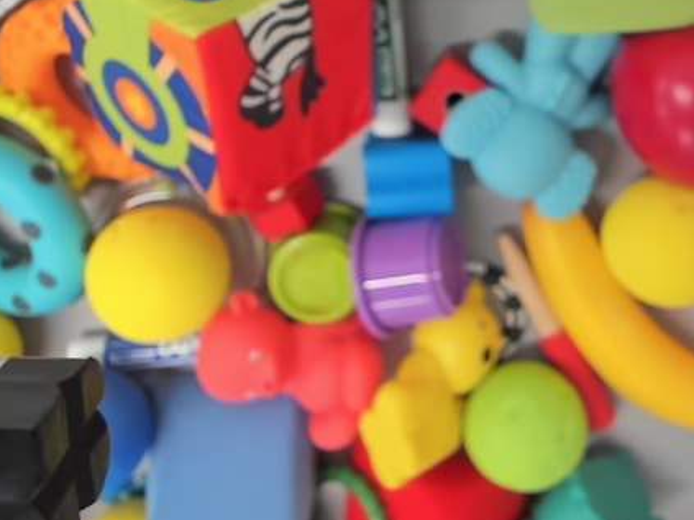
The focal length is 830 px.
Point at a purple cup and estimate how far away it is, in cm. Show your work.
Position in the image: (406, 273)
Endpoints: (409, 219), (412, 325)
Apparent size = sqrt((412 - 409)^2 + (325 - 219)^2) = 106 px
Actual size: about 4.9 cm
Distance from the camera = focal length * actual size / apparent size = 830 * 4.9 / 106 = 38.4 cm
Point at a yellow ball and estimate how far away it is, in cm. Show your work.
Position in the image: (156, 273)
Endpoints: (108, 223), (212, 316)
Apparent size = sqrt((212 - 108)^2 + (316 - 223)^2) = 140 px
Actual size: about 6.2 cm
Distance from the camera = focal length * actual size / apparent size = 830 * 6.2 / 140 = 36.8 cm
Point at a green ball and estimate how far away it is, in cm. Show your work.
Position in the image: (525, 425)
Endpoints: (481, 472), (570, 383)
Apparent size = sqrt((570 - 481)^2 + (472 - 383)^2) = 126 px
Actual size: about 6.0 cm
Distance from the camera = focal length * actual size / apparent size = 830 * 6.0 / 126 = 39.5 cm
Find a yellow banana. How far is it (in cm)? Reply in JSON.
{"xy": [627, 337], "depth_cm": 39.0}
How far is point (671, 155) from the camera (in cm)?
34.3
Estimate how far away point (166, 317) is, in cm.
36.6
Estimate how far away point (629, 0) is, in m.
0.318
